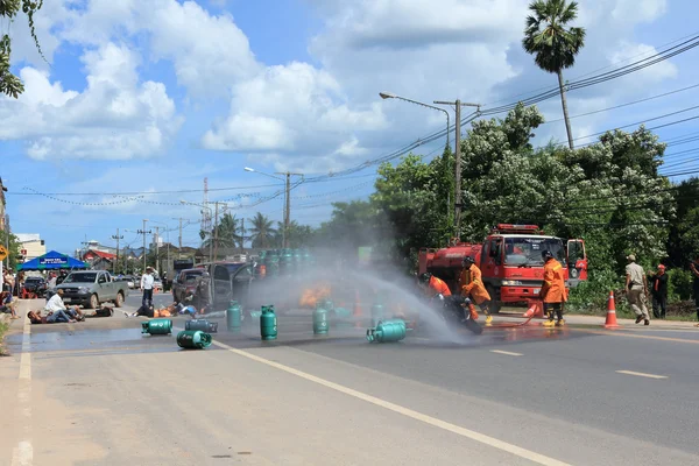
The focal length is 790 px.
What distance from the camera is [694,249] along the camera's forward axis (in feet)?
155

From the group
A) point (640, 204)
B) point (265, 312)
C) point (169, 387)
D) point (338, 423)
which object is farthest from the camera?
point (640, 204)

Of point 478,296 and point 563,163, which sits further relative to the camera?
point 563,163

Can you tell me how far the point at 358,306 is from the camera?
27828 millimetres

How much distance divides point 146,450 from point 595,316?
20.5 m

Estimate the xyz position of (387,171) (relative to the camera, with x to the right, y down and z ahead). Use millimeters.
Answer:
(2261, -3653, 47438)

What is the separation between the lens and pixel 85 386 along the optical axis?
35.8 ft

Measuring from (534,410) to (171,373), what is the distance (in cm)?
591

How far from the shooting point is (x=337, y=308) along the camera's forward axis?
2492cm

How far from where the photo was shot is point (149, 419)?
838 cm

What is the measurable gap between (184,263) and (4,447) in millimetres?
64719

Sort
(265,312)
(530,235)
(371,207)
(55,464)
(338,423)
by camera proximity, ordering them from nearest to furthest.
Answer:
(55,464), (338,423), (265,312), (530,235), (371,207)

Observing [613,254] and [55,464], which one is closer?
[55,464]

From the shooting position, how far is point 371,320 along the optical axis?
71.7ft

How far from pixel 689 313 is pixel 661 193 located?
675 inches

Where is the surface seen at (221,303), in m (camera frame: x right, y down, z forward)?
(-4.43, 2.45, 27.58)

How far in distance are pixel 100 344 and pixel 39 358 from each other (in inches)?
102

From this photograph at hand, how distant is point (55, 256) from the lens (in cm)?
5075

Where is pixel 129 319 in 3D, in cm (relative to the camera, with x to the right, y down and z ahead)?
(-732, 289, 2647)

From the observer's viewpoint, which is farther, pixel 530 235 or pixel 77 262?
pixel 77 262

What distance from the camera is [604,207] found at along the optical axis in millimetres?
40438

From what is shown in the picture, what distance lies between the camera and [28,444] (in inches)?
286

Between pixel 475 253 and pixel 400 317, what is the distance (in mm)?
8068
